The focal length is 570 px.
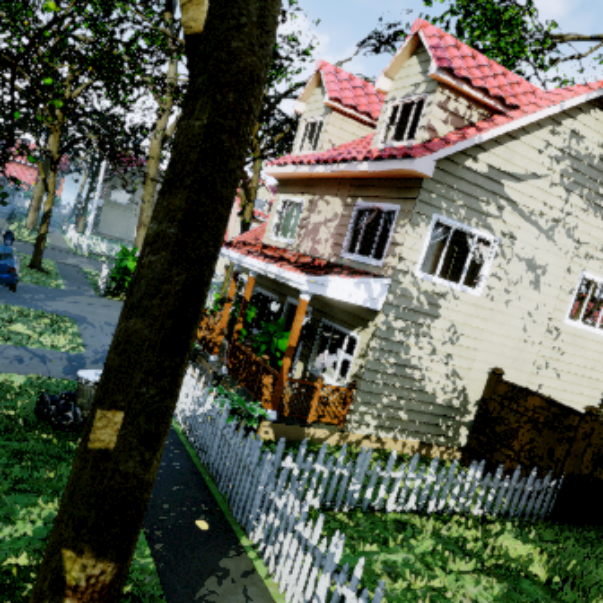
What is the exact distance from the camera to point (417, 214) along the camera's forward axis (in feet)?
40.3

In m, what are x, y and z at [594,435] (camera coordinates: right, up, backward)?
(6.03, -2.76, -11.36)

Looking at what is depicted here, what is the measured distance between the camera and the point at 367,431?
12773mm

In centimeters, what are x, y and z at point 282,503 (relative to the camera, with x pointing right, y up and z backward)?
(-22, -255, -703)

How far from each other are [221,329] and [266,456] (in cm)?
768

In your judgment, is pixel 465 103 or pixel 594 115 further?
pixel 594 115

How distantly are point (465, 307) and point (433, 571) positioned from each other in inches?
268

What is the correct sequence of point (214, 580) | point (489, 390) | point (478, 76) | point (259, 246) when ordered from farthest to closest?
point (259, 246)
point (489, 390)
point (478, 76)
point (214, 580)

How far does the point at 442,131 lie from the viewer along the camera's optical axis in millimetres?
12666

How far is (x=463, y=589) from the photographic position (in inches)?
300

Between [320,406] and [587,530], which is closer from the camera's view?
[587,530]

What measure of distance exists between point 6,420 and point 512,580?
330 inches

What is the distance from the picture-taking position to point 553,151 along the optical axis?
13457mm

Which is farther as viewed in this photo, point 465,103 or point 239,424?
point 465,103

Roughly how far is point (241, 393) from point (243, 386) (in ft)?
2.40

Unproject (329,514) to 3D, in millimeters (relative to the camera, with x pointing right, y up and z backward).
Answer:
(462, -3434, -8950)

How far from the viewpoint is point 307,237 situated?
1645 cm

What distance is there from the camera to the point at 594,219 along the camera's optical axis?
47.4ft

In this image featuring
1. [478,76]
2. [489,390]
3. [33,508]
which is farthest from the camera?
[489,390]

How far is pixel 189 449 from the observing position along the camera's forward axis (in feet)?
33.9

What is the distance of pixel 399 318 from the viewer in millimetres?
12574

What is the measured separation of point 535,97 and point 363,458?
32.1ft

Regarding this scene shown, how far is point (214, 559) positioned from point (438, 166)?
29.4 feet
